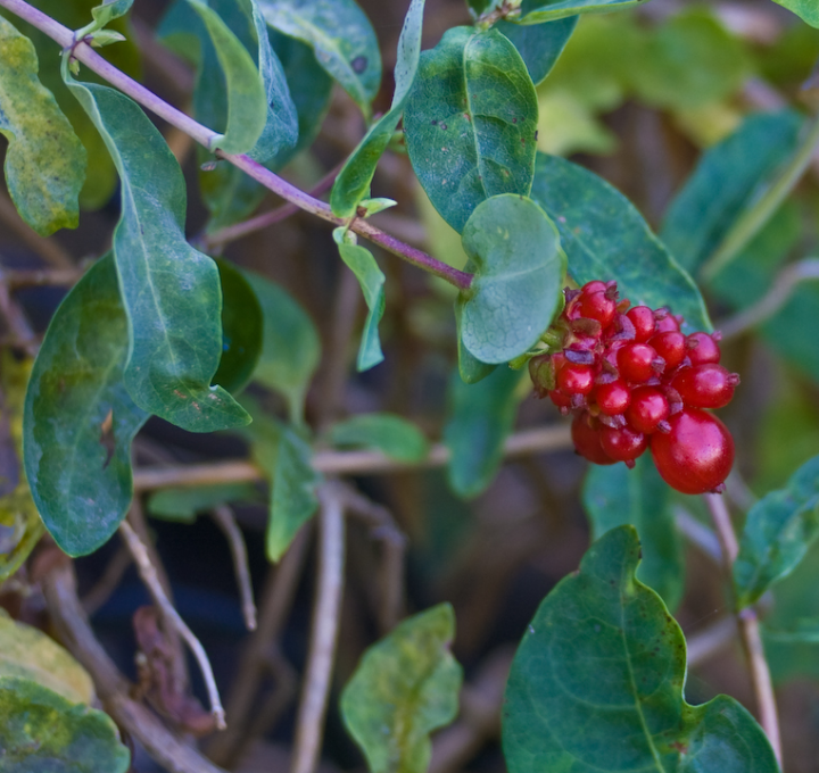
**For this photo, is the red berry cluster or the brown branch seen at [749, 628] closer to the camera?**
the red berry cluster

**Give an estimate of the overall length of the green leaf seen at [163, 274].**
about 39 millimetres

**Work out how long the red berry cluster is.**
about 23 millimetres

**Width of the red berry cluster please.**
about 16 millimetres

